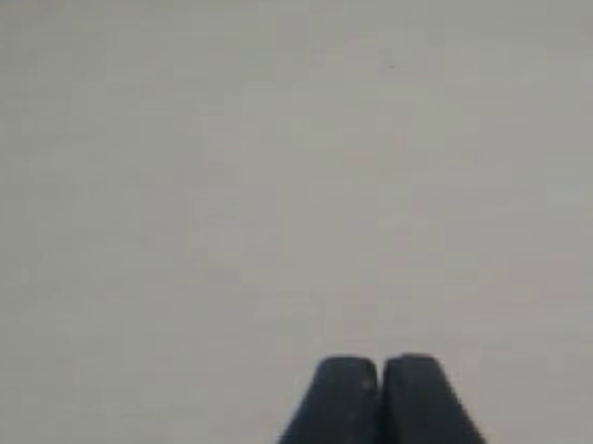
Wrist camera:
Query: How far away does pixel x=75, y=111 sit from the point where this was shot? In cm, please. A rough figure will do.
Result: The camera is 54 centimeters from pixel x=75, y=111.
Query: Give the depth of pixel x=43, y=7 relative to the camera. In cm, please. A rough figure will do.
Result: 64 centimeters or so.
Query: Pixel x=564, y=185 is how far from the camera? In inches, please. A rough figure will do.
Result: I'd say 17 inches.
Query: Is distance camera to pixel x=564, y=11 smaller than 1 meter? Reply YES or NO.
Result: YES.
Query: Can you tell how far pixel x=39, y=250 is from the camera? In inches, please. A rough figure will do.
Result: The camera is 18 inches from pixel x=39, y=250.
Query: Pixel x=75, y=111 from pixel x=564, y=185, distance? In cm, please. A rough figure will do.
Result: Around 25 centimeters.
